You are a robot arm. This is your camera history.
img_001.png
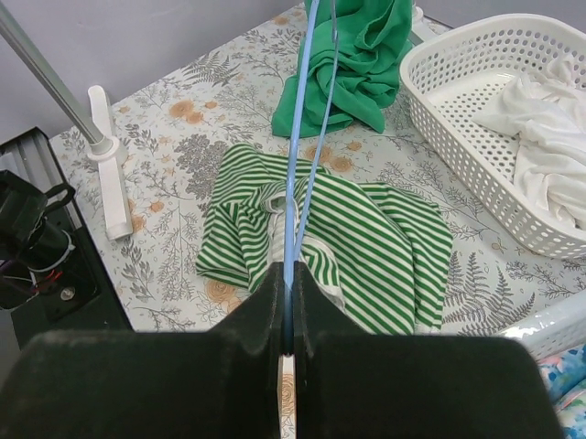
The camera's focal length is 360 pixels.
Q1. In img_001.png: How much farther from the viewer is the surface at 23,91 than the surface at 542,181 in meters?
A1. 0.210

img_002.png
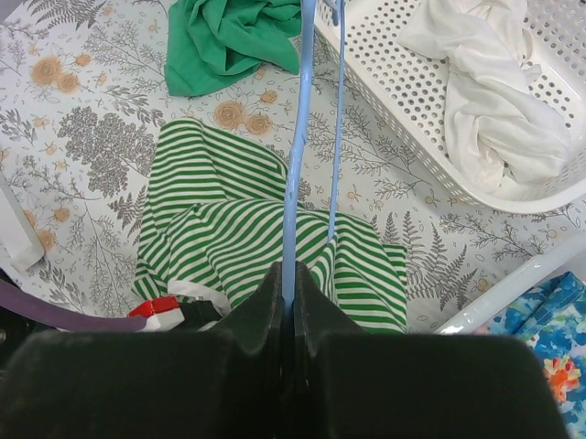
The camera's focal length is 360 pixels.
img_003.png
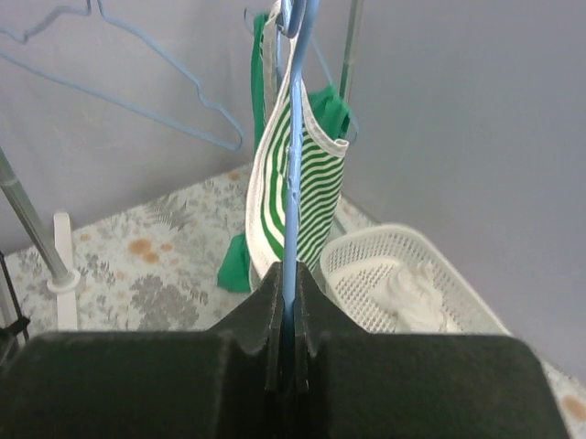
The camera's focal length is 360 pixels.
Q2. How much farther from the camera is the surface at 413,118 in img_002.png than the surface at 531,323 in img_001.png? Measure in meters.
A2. 0.160

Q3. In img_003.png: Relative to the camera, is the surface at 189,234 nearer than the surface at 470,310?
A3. nope

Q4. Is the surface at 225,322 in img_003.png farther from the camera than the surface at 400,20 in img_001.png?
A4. nope

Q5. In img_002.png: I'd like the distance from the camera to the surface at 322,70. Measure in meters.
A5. 0.455

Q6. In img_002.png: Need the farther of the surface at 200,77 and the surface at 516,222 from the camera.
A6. surface at 200,77

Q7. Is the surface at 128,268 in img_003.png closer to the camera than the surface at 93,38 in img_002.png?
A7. nope

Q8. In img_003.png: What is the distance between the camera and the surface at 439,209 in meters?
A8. 0.747

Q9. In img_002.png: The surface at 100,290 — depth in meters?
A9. 0.433

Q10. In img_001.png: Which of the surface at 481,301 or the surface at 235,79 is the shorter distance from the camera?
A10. surface at 481,301

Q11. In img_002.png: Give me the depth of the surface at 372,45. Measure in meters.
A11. 0.448

